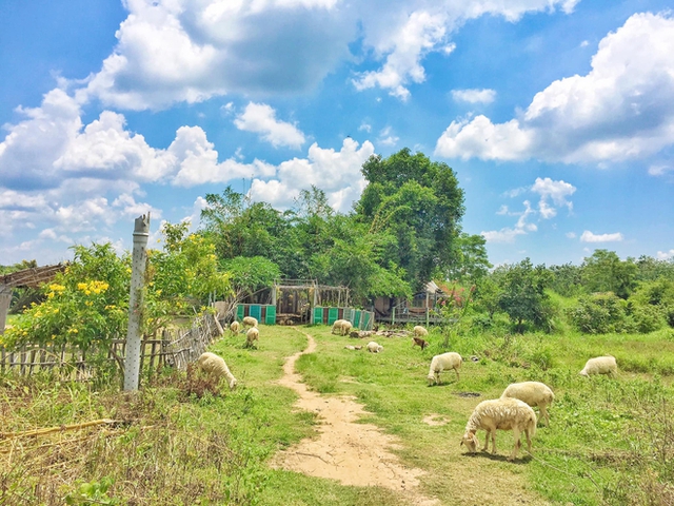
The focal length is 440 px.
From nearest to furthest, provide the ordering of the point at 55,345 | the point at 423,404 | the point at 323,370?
the point at 55,345
the point at 423,404
the point at 323,370

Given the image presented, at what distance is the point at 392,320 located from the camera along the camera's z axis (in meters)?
34.1

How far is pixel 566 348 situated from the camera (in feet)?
65.0

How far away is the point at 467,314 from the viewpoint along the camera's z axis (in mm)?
29922

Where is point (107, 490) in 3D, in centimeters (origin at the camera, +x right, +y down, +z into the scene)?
(-227, 236, 437)

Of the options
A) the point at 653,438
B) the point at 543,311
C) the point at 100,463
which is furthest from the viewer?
the point at 543,311

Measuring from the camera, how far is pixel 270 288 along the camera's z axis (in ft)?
95.8

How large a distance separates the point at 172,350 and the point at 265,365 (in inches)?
168

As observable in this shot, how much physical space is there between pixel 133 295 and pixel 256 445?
11.7ft

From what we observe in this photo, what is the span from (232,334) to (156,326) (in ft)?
40.0

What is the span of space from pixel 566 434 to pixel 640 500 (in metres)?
3.69

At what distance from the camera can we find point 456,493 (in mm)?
5980

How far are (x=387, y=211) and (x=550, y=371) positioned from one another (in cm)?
2345

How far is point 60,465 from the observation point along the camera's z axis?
4.94 metres

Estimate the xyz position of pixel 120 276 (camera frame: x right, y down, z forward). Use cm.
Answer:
(-451, 49, 916)

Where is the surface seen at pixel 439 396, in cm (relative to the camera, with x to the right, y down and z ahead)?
(271, 380, 1162)

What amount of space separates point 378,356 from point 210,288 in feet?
30.6

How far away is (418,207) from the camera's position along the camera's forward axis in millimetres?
37125

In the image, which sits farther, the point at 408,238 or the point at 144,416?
the point at 408,238

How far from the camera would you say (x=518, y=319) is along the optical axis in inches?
1236

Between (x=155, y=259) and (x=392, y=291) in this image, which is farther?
(x=392, y=291)

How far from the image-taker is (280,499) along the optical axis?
572 centimetres

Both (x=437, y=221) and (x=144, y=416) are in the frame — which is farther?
(x=437, y=221)
